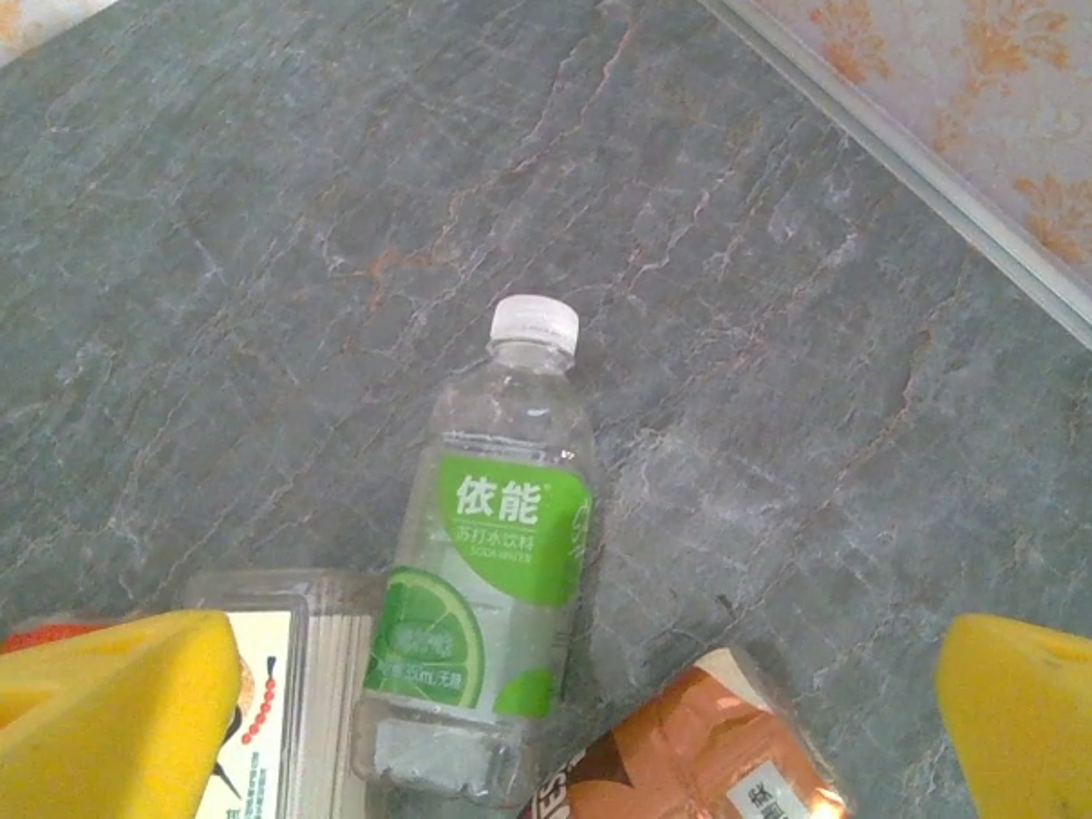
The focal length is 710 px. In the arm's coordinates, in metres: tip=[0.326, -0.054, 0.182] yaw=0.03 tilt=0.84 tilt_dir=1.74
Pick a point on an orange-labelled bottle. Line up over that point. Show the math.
Orange-labelled bottle: at (696, 756)
Going straight down, the gripper lands at: (664, 653)
Offset right in the picture ≈ 0.010 m
Offset up in the picture ≈ -0.026 m
Picture right, in the arm's axes = (cos(yaw), sin(yaw)) = (cos(0.03), sin(0.03)) = (1.000, 0.030)
Picture up, in the arm's axes = (-sin(yaw), cos(yaw)) = (-0.030, 1.000)
Move = offset right × picture right + offset up × picture up = 0.010 × (1.000, 0.030) + (-0.026) × (-0.030, 1.000) = (0.011, -0.026) m
New position = tip + move = (0.326, -0.054) + (0.011, -0.026) = (0.337, -0.080) m
Length of the move = √(0.011² + (-0.026)²) = 0.028 m
Lined up before moving (within 0.02 m)? 0.028 ≥ 0.02, so no
